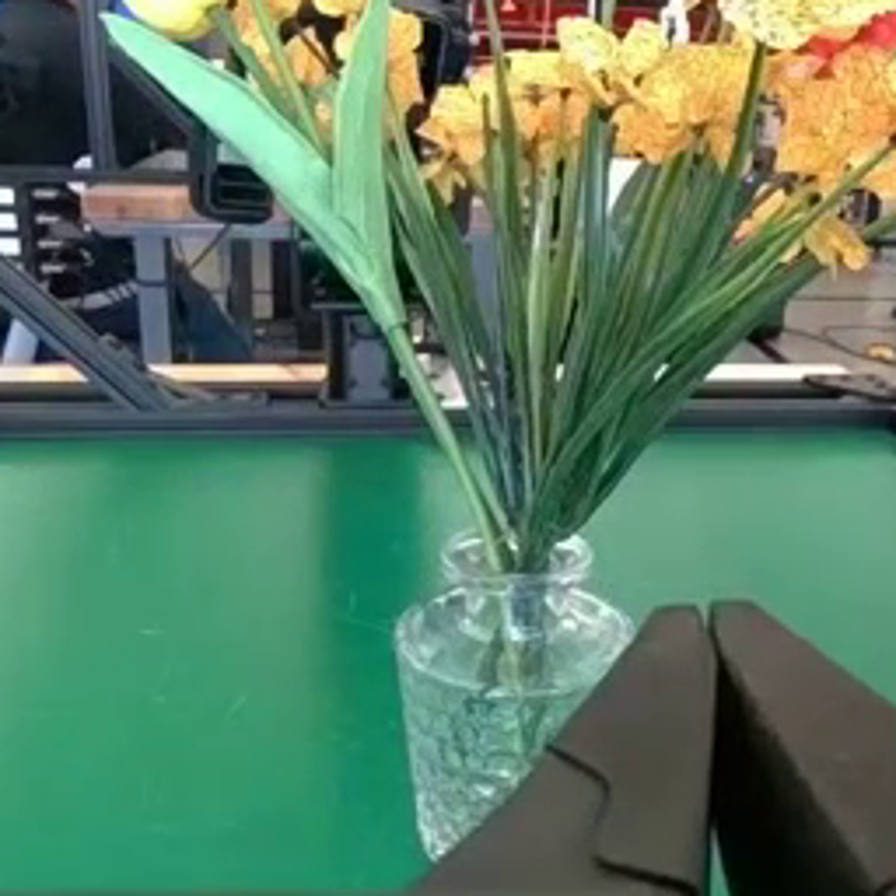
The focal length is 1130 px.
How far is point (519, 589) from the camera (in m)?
0.32
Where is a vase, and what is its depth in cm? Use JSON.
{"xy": [509, 642], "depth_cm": 31.6}
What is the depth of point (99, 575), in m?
0.53
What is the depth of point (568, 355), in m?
0.30
